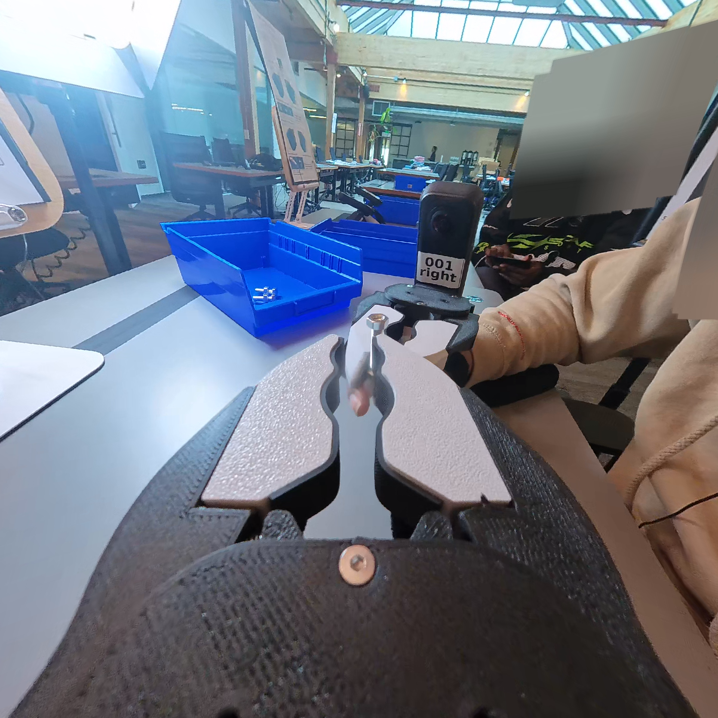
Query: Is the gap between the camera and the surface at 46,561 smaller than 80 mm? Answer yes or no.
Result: No
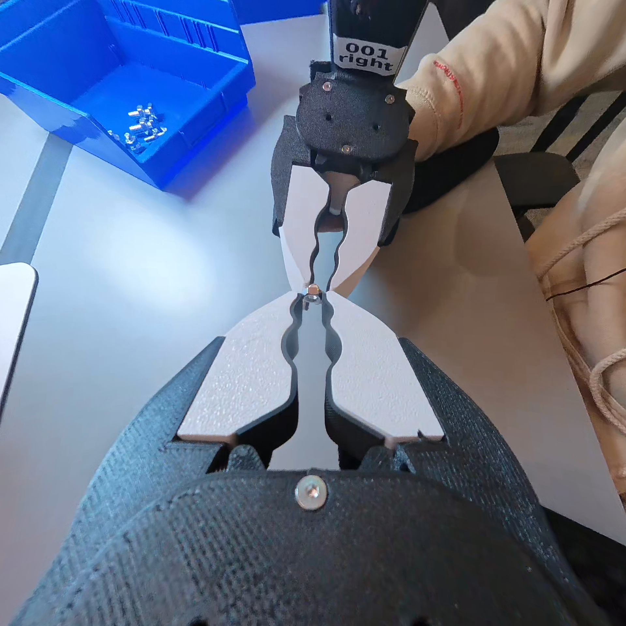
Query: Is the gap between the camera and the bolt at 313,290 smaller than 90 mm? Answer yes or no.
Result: No
